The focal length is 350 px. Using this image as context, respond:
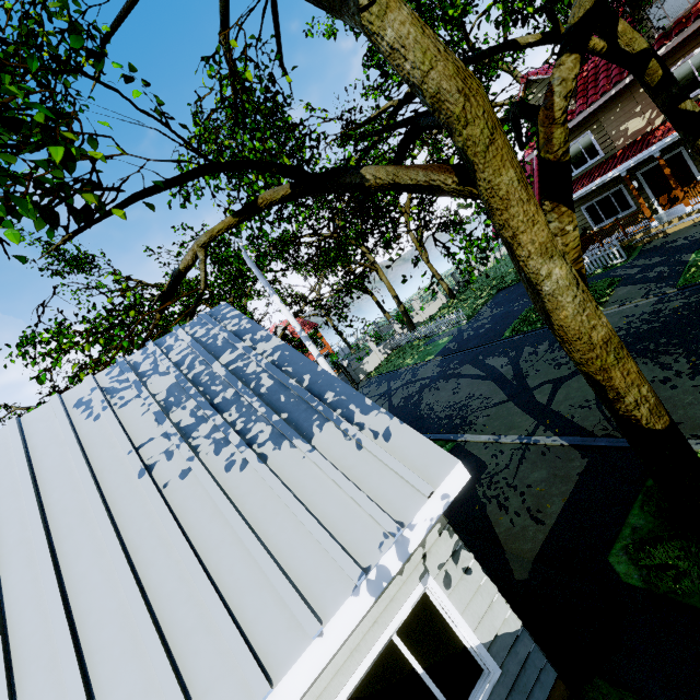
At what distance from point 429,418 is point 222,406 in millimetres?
10889

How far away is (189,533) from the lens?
3332 mm

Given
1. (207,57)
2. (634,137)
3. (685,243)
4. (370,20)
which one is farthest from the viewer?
(634,137)

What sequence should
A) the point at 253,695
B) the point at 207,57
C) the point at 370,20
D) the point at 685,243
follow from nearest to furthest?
the point at 253,695 < the point at 370,20 < the point at 207,57 < the point at 685,243

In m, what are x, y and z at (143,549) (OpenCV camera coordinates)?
(-1.93, 1.87, 3.28)

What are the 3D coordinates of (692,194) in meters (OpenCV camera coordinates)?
(14.94, -6.79, 15.25)

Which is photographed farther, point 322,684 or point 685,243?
point 685,243

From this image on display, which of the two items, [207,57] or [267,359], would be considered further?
[207,57]

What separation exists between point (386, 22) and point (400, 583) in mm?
5609

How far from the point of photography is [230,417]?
170 inches

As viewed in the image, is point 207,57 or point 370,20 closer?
point 370,20

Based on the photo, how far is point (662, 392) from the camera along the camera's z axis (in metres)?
7.49

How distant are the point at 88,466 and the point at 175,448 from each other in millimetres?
1009

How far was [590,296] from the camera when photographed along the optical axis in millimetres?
3867

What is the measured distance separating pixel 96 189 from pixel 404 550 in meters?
4.46

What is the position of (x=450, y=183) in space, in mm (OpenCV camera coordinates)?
(1156, -1927, 4043)

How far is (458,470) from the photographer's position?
3.45 metres

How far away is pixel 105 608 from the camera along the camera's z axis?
2.96 meters

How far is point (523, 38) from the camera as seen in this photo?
33.2 feet

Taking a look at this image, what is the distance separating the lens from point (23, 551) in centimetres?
343

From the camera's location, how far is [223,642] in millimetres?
2680

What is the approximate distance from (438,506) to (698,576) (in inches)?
150

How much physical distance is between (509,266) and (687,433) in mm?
26226
